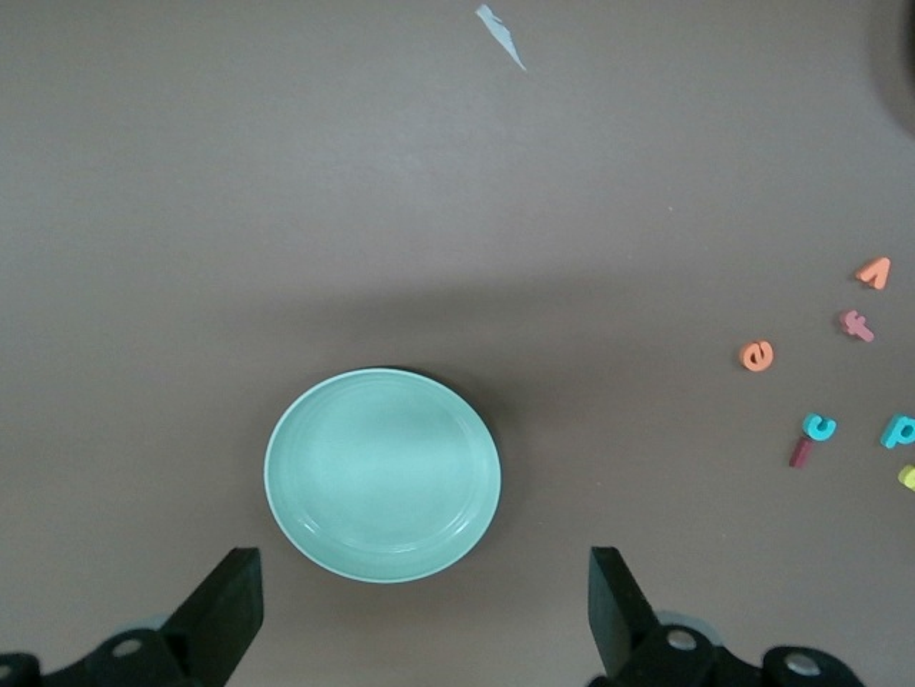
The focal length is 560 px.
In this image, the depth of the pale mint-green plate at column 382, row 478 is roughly 48.8 cm.
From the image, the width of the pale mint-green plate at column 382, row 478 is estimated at 19.7 cm.
